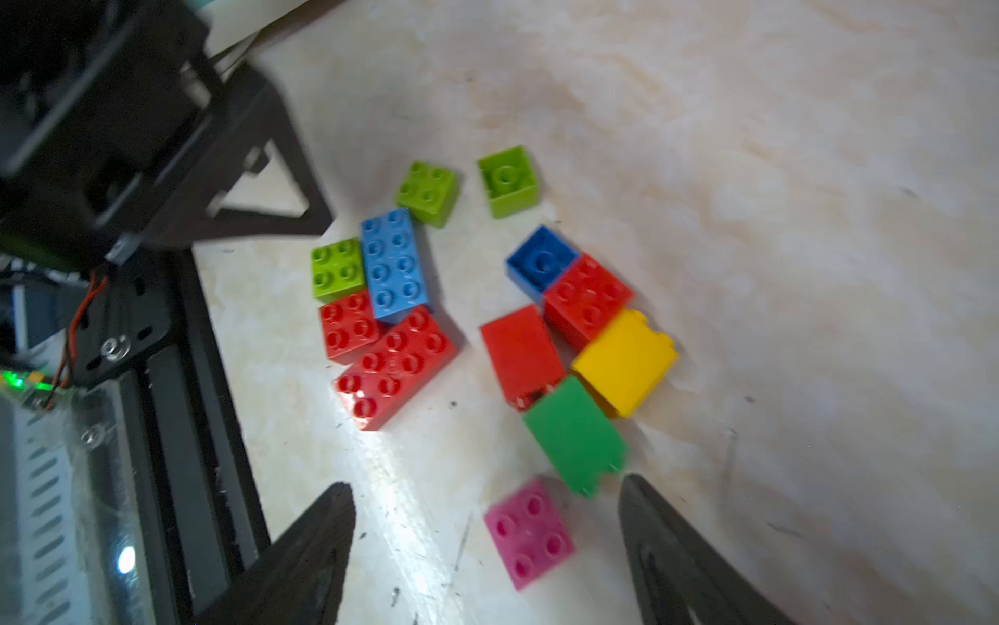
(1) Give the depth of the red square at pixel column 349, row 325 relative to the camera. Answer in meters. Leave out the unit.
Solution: 0.204
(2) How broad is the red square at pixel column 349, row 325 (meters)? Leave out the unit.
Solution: 0.030
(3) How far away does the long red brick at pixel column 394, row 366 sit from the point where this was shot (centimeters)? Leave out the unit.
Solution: 19.3
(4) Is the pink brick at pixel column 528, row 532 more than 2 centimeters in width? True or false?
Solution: True
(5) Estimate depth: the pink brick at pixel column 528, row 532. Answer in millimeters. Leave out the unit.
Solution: 158
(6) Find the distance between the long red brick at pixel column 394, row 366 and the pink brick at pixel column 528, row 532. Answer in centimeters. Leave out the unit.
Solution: 10.1
